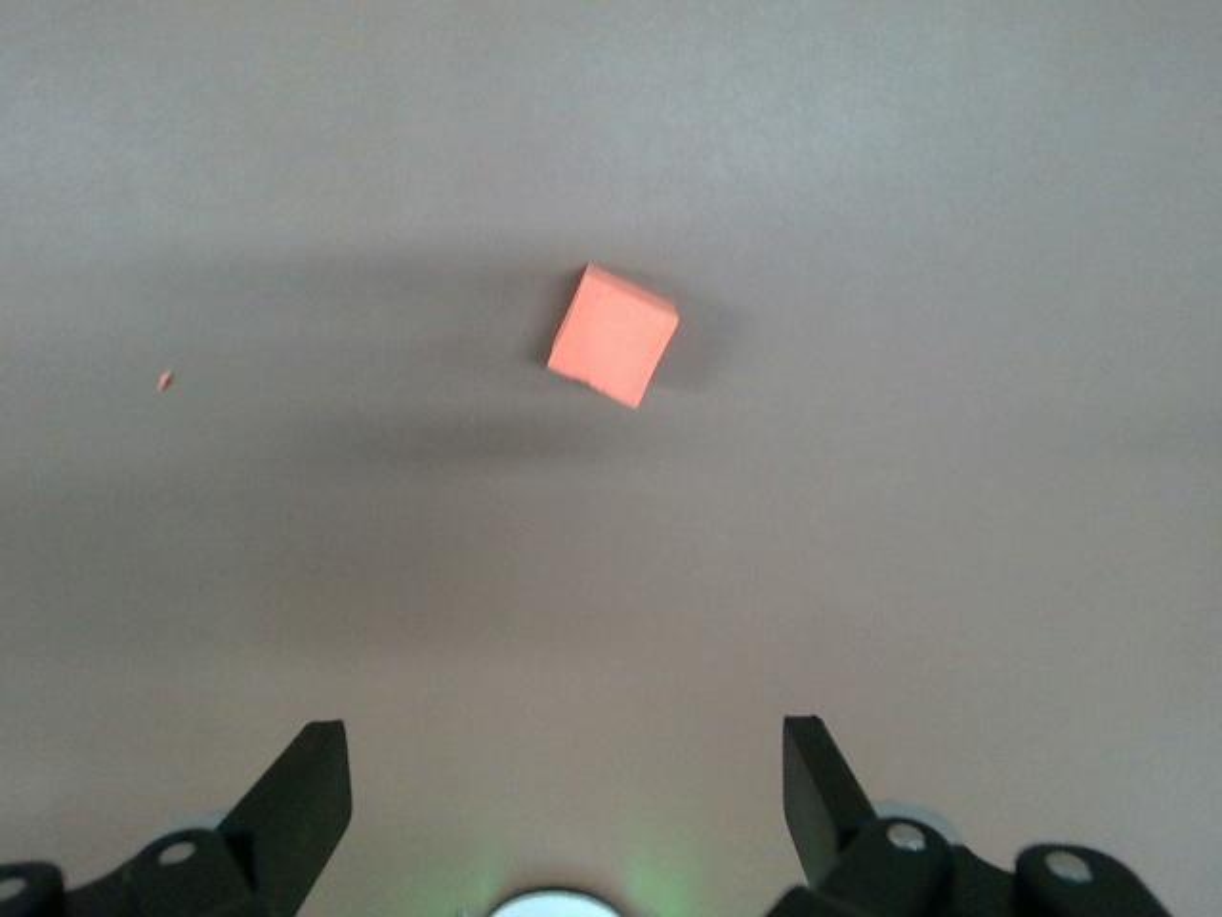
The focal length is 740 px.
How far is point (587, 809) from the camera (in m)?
0.65
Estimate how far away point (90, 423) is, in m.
0.53
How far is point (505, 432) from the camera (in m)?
0.53
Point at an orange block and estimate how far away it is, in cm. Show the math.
Pixel: (617, 329)
Edge pixels: (590, 384), (636, 287)
Size in pixels = sqrt((636 - 590)^2 + (384 - 287)^2) = 107 px
True size ≈ 6.6 cm
Depth = focal length * true size / size in pixels = 740 * 6.6 / 107 = 45.6 cm
